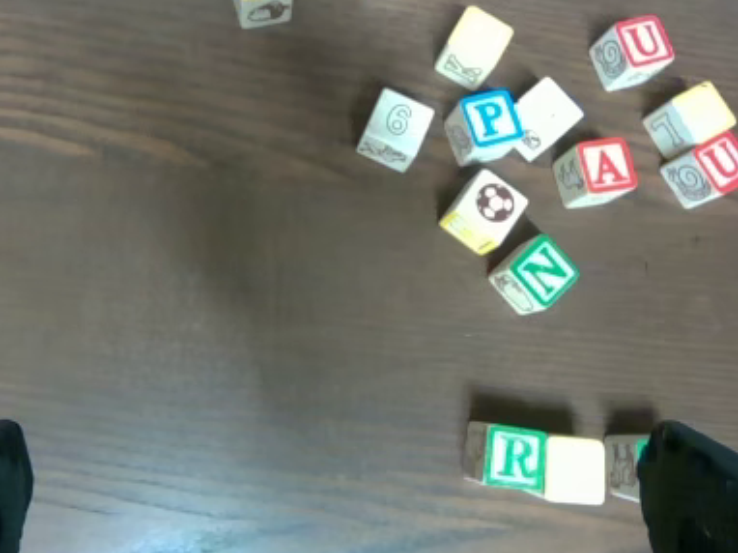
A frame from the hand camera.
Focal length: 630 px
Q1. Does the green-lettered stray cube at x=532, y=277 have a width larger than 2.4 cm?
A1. Yes

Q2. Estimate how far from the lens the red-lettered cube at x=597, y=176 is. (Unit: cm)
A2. ~33.8 cm

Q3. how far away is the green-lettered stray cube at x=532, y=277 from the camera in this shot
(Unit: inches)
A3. ~12.6 in

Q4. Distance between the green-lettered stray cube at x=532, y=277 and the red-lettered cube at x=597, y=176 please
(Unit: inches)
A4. ~2.7 in

